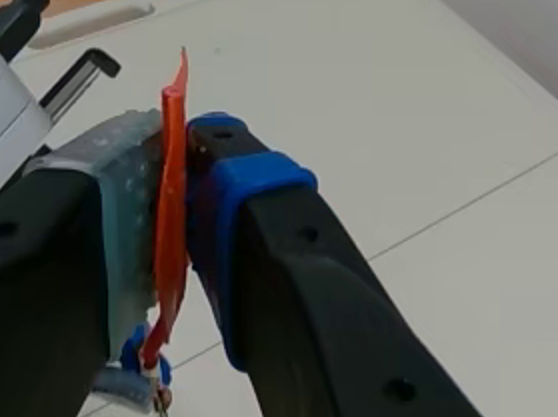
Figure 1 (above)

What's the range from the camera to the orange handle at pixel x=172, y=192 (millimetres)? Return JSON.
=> {"value_mm": 120}
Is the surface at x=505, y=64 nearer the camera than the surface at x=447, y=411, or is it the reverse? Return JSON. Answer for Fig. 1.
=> {"value": "surface at x=447, y=411"}
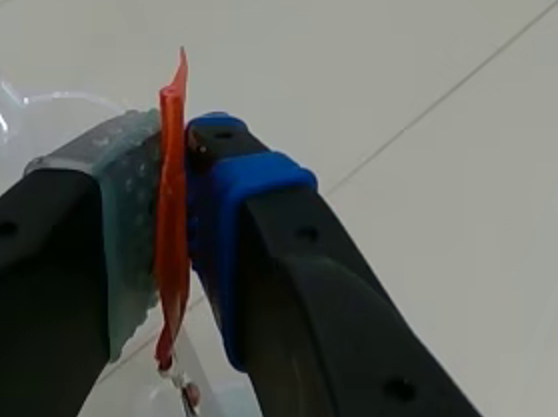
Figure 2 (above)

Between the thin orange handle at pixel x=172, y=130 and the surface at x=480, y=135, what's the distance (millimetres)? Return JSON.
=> {"value_mm": 302}
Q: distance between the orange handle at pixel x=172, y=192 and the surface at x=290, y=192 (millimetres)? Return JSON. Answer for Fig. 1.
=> {"value_mm": 25}
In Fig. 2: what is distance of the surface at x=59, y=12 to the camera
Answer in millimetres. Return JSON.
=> {"value_mm": 475}
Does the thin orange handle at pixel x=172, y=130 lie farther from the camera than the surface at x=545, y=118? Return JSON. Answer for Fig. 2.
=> {"value": false}
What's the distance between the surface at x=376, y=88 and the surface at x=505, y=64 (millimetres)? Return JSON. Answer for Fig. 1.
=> {"value_mm": 115}
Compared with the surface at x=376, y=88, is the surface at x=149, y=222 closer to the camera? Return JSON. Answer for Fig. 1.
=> {"value": true}
